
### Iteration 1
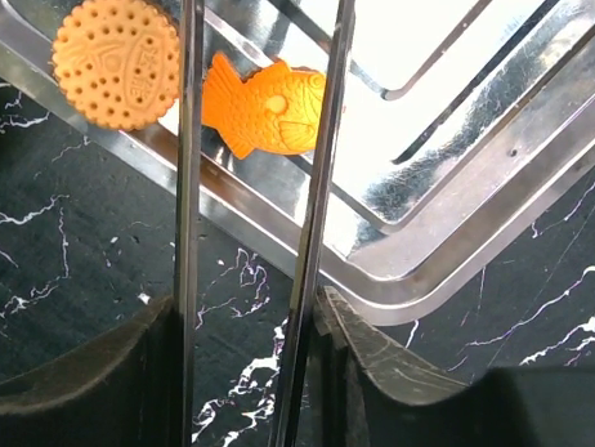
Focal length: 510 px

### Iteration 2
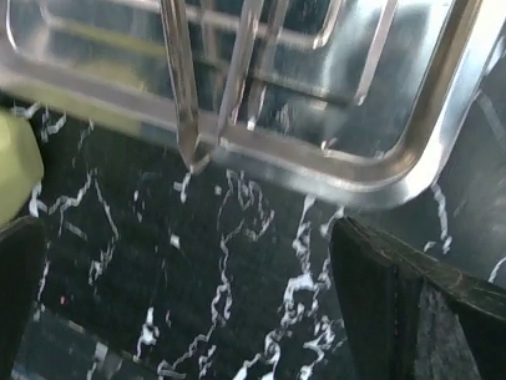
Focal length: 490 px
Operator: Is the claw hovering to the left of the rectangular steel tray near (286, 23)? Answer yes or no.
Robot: Yes
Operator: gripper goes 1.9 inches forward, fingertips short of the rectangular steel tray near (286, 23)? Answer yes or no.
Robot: Yes
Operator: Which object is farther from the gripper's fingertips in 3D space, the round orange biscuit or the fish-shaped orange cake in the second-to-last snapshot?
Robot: The round orange biscuit
